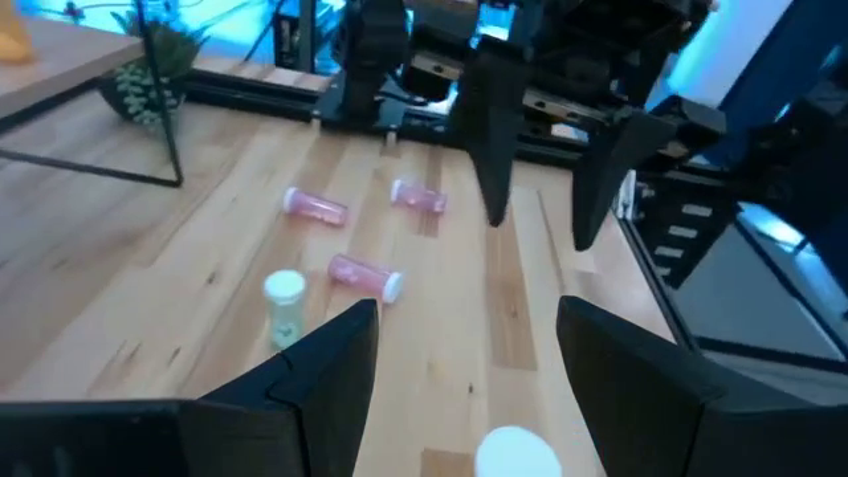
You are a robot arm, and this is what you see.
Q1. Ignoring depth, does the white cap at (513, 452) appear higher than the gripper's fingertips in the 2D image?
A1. no

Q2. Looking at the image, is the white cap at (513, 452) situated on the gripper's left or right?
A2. right

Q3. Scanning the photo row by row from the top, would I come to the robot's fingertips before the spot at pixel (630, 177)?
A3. no

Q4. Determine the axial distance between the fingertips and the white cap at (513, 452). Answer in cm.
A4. 7.4

